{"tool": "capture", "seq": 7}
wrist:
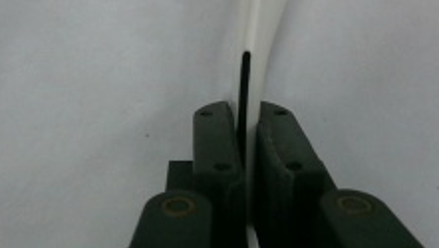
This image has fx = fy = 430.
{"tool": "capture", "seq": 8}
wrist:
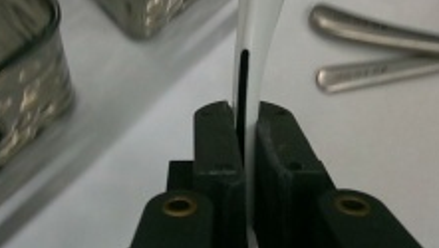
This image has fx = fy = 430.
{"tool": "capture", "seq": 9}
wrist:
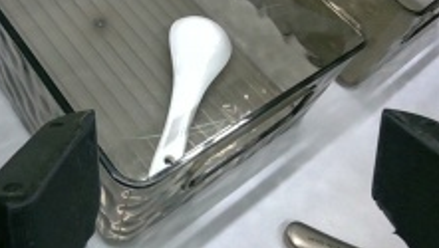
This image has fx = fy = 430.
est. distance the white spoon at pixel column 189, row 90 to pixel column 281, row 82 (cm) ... 6.7
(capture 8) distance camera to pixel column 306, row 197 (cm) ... 7.2
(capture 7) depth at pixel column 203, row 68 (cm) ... 10.9
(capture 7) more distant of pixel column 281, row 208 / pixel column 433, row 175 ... pixel column 433, row 175
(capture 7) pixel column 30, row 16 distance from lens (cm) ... 10.5
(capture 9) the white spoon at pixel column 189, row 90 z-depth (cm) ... 25.6
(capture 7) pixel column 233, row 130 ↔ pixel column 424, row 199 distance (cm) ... 6.0
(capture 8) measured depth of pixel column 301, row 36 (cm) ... 22.6
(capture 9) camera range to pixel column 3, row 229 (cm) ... 6.4
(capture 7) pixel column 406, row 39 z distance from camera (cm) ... 11.1
